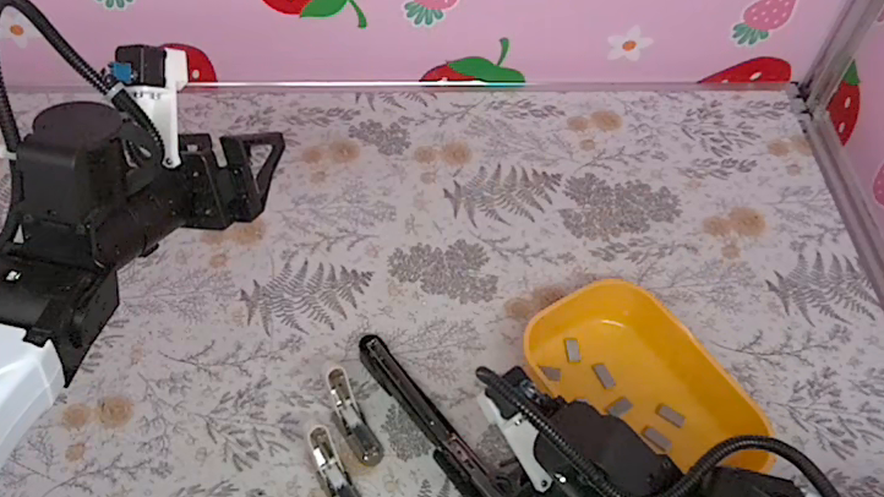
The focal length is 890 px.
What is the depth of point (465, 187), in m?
1.134
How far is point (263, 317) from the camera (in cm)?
101.7
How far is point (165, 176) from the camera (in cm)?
66.9
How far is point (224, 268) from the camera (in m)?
1.057
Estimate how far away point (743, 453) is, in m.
0.621
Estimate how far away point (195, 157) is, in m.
0.660
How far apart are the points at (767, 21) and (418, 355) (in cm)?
66.1
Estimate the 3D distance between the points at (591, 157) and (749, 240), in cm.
21.4
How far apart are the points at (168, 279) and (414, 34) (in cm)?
45.6
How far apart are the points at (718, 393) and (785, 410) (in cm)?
9.8
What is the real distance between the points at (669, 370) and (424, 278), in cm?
28.4
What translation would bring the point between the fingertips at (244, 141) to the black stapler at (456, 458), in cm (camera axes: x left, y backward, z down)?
-19.6, -11.3, 30.9
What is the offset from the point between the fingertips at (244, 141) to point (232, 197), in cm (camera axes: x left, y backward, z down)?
0.0, 8.0, 4.6
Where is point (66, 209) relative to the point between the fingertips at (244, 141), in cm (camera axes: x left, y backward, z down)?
9.0, 19.9, 5.1
